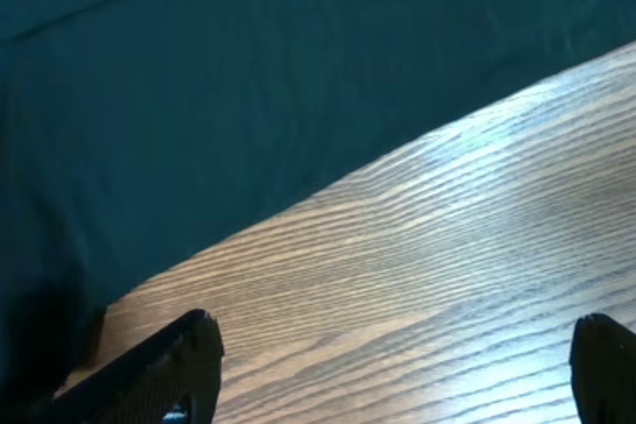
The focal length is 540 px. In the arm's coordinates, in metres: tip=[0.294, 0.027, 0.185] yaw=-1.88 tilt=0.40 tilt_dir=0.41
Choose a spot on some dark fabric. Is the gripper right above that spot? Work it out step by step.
Dark fabric: pixel (181, 25)
Spot straight below the gripper: (497, 166)
Offset right in the picture ≈ -0.195 m
Offset up in the picture ≈ 0.077 m
Picture right, in the arm's axes = (cos(yaw), sin(yaw)) = (cos(-1.88), sin(-1.88)) = (-0.304, -0.953)
Picture up, in the arm's axes = (-sin(yaw), cos(yaw)) = (0.953, -0.304)
Move = offset right * picture right + offset up * picture up = -0.195 * (-0.304, -0.953) + 0.077 * (0.953, -0.304) = (0.133, 0.162) m
Target = tip + move = (0.294, 0.027) + (0.133, 0.162) = (0.427, 0.189) m
Distance to move = sqrt(0.133^2 + 0.162^2) = 0.210 m
Lined up (within 0.02 m)? 0.210 >= 0.02, so no
